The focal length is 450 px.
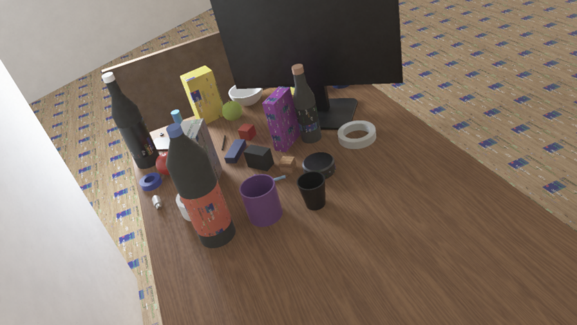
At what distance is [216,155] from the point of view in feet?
4.133

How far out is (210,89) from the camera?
1.478 meters

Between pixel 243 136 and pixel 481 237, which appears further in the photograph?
pixel 243 136

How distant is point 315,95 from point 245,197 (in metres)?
0.495

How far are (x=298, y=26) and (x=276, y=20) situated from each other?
6.4cm

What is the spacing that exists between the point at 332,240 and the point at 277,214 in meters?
0.154

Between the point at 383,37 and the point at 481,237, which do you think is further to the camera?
the point at 383,37

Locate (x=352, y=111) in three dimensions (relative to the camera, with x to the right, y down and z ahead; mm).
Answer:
(196, -155, 1387)

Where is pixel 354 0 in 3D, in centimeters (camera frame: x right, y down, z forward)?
(17.0, -41.8, 116.8)

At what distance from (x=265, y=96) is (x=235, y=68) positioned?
0.725 ft

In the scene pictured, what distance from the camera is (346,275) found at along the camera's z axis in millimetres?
920

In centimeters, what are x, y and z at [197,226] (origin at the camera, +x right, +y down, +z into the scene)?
(-20.5, 14.3, 102.1)

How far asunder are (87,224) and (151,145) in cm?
38.0

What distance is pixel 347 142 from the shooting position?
49.10 inches

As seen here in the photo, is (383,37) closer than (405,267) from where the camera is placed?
No

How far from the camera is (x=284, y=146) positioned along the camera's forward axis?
1294 millimetres

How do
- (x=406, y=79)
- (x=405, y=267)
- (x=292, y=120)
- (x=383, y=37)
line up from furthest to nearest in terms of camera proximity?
(x=406, y=79), (x=292, y=120), (x=383, y=37), (x=405, y=267)

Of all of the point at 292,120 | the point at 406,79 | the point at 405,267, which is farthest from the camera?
the point at 406,79

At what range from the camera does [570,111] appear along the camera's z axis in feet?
7.130

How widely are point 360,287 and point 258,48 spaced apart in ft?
2.526

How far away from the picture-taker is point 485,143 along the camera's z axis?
2.113 metres

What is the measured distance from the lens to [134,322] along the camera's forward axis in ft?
5.198

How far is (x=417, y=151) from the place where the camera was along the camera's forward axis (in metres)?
1.190
